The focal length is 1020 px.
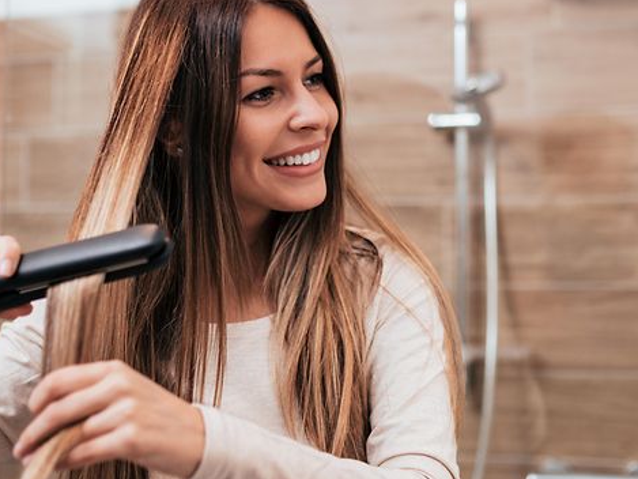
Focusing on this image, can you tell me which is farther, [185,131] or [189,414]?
[185,131]

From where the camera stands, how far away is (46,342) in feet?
2.20

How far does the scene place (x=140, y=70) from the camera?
996 millimetres

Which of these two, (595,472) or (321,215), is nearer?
(321,215)

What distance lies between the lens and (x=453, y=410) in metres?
1.01

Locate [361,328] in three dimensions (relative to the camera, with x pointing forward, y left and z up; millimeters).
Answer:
(1028, -42, -89)

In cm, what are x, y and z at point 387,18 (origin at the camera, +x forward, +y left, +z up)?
(151, -10, 33)

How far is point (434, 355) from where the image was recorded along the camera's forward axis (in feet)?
3.19

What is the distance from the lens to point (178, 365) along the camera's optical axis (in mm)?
1030

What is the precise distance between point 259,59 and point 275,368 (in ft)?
1.01

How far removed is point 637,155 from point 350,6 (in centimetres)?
47

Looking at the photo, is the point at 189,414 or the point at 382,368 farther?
the point at 382,368

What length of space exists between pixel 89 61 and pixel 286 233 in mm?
671

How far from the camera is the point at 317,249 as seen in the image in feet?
3.51

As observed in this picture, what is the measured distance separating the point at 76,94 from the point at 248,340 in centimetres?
73

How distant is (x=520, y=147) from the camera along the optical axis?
4.81ft

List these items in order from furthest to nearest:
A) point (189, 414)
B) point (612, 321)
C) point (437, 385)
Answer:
point (612, 321) → point (437, 385) → point (189, 414)

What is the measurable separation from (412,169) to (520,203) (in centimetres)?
17

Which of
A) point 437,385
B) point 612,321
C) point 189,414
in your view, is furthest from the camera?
point 612,321

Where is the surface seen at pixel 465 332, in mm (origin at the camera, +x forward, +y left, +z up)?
(1504, -217, -137)

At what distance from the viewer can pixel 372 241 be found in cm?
112

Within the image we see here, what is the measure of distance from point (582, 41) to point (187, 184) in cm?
66

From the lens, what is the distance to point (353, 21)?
1.51 metres
